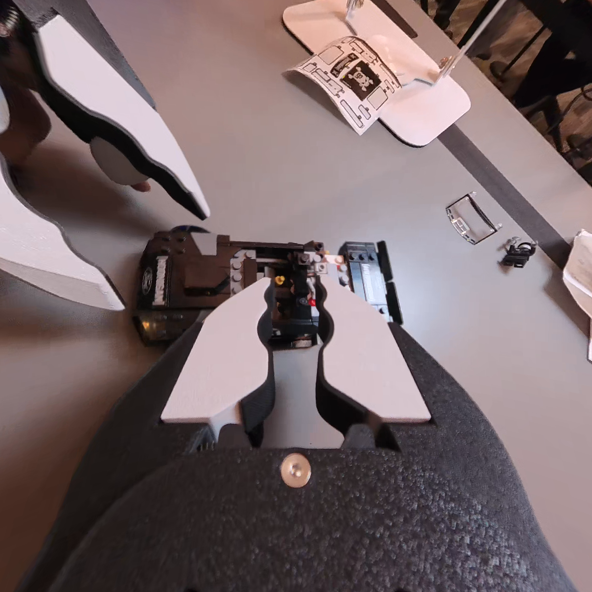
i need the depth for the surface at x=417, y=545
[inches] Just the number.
1.6

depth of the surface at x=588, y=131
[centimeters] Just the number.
205.6

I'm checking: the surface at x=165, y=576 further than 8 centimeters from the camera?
Nope.

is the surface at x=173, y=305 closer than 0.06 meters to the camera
Nope.

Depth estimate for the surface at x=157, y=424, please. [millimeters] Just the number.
62

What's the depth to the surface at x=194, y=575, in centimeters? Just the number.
3.8

